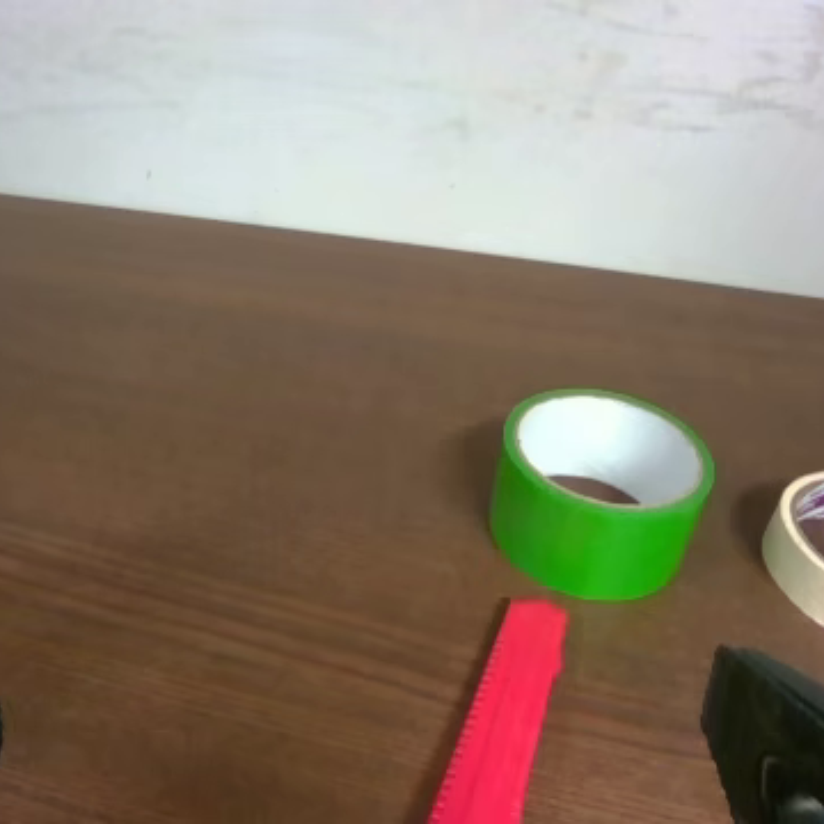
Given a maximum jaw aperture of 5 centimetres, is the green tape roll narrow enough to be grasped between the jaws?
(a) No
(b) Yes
a
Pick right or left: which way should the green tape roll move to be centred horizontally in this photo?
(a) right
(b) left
b
